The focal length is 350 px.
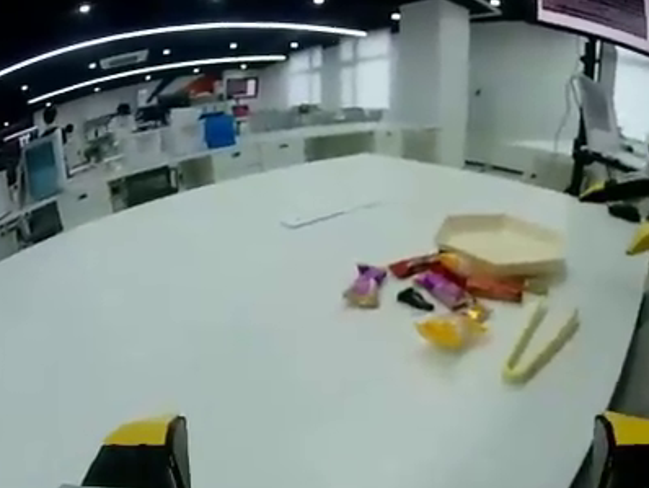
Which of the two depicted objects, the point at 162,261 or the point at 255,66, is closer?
the point at 162,261

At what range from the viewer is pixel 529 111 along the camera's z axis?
402.9cm

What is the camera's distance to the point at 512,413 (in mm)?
222

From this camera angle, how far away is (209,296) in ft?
1.471

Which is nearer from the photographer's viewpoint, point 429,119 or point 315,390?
point 315,390

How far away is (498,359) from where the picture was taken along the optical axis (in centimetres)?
28.4

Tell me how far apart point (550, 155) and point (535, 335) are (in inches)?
87.52

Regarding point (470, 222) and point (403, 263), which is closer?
point (403, 263)

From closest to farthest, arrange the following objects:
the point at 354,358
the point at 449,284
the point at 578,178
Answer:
the point at 354,358 → the point at 449,284 → the point at 578,178

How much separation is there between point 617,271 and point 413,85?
15.583ft

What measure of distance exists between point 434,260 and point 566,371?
0.245 meters

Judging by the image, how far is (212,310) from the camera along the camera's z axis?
1.358 feet

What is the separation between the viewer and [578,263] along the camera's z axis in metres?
0.440

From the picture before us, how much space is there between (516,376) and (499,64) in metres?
5.368

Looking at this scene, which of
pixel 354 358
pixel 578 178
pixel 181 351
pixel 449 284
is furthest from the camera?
pixel 578 178

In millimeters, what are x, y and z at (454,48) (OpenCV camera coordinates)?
(1666, -2795, 4029)

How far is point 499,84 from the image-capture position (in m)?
4.264

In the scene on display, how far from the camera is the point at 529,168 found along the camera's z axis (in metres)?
2.176

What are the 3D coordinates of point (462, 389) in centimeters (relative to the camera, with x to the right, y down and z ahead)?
(11.5, 12.4, 25.9)

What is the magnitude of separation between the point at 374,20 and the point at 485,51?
2072mm

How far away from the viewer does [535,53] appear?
3674mm

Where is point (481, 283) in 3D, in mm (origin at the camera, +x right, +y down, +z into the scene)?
(193, 47, 393)

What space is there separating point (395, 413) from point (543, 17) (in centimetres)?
110.0
